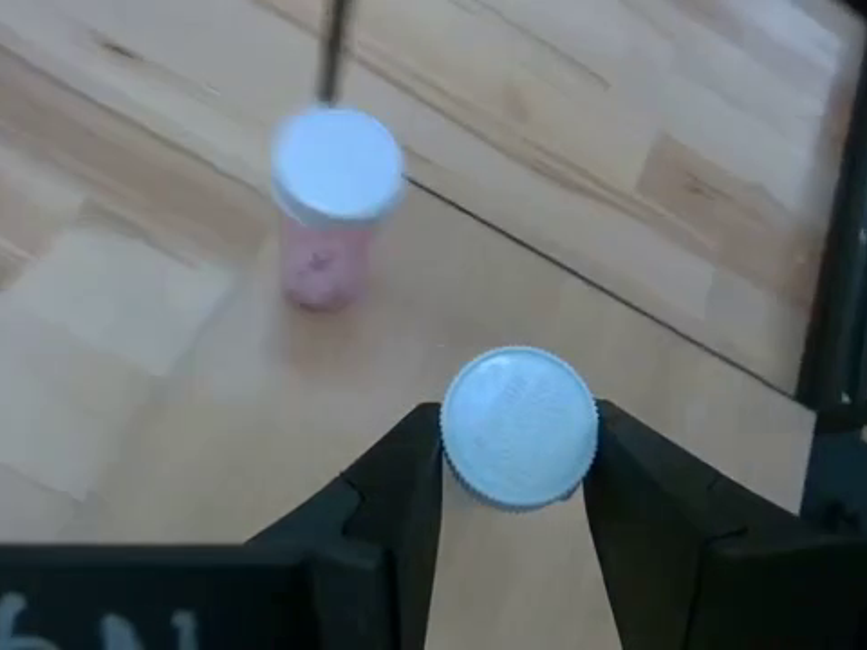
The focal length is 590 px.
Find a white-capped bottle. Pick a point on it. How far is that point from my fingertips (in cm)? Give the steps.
Where the fingertips would meet: at (508, 430), depth: about 10.9 cm
White-capped bottle: at (519, 428), depth: about 9.4 cm
Forward = object depth - fingertip depth = 9.4 - 10.9 = -1.5 cm
Right of the fingertips: about 0.0 cm
Down from the fingertips: about -0.3 cm
Distance = sqrt(forward^2 + right^2 + down^2) = sqrt((-1.5)^2 + 0.0^2 + (-0.3)^2) = 1.5 cm
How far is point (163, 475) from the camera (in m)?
0.147
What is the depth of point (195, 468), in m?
0.149
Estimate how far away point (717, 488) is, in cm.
7.2
